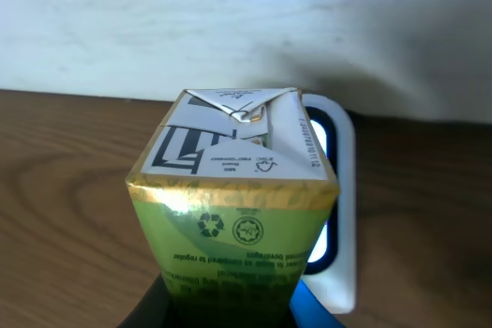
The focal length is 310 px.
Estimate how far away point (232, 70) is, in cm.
22.1
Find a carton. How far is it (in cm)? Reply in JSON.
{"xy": [233, 186], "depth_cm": 5.1}
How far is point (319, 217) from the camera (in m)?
0.052
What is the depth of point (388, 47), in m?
0.165
